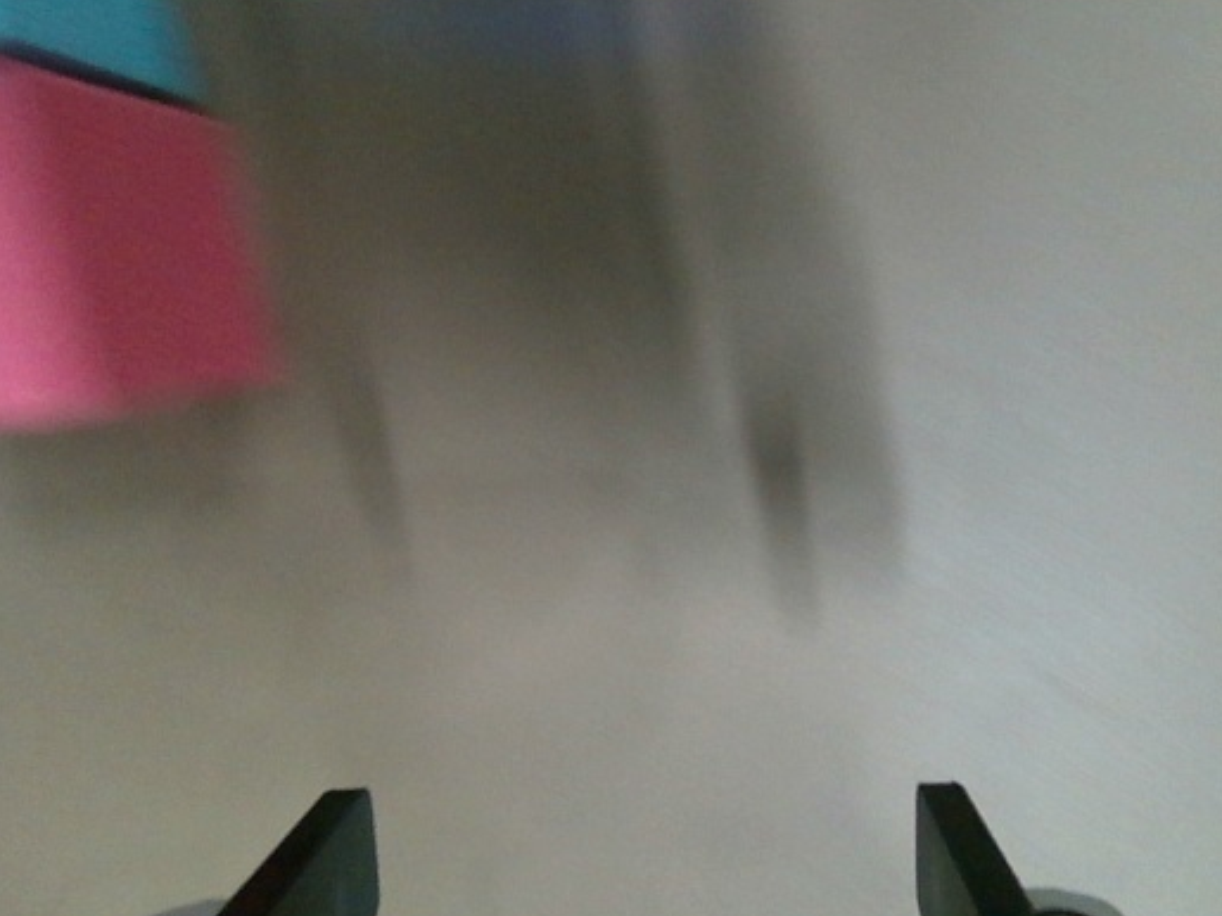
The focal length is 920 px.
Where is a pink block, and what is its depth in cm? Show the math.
Position in the image: (103, 293)
Opposite edges: (110, 91), (110, 416)
Span in pixels = 416 - 91 = 325 px
Actual span ≈ 6.1 cm
Distance = focal length × actual span / span in pixels = 920 × 6.1 / 325 = 17.3 cm
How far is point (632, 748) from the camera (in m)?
0.227
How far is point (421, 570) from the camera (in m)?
0.222
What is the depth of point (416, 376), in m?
0.211
